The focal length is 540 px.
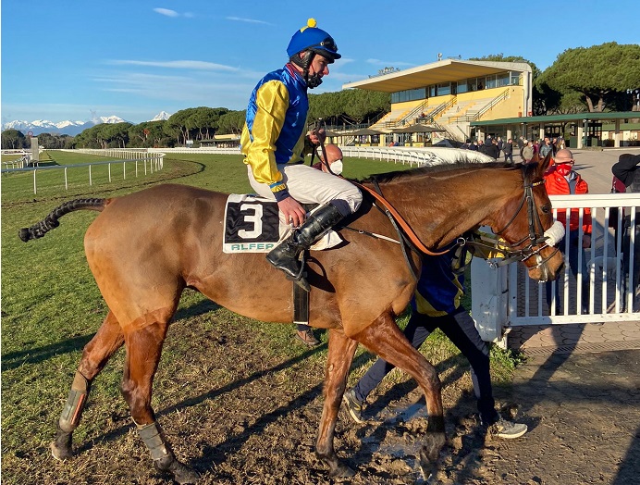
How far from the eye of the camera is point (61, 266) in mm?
9055

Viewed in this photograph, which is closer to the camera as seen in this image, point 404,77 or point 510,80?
point 510,80

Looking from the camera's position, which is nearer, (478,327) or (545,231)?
(545,231)

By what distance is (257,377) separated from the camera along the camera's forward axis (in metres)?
4.93

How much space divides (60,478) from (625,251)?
6802 mm

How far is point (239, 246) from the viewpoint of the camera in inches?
133

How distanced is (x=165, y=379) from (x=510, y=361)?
3.21 meters

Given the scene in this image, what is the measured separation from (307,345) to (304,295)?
2.39 m

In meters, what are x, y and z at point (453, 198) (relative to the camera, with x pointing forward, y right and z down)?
(3.62, 0.90, -0.29)

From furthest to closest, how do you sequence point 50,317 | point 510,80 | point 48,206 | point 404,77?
1. point 404,77
2. point 510,80
3. point 48,206
4. point 50,317

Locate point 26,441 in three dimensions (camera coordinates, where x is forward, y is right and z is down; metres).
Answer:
(3.80, -2.07, 1.40)

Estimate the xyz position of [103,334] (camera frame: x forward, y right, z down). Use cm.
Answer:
(391, -157, 67)

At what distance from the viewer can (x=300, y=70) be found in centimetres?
347

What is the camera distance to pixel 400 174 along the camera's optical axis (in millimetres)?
3795

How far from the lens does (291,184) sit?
11.2 ft

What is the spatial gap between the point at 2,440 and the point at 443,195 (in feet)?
11.5

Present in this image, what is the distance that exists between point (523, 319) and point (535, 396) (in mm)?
1053

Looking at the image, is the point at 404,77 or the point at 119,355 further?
the point at 404,77

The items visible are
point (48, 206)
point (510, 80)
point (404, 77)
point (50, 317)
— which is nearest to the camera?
point (50, 317)

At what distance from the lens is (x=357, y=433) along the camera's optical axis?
13.2ft

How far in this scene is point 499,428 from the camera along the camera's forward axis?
12.8 ft

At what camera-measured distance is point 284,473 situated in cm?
349

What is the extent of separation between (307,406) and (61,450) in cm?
181
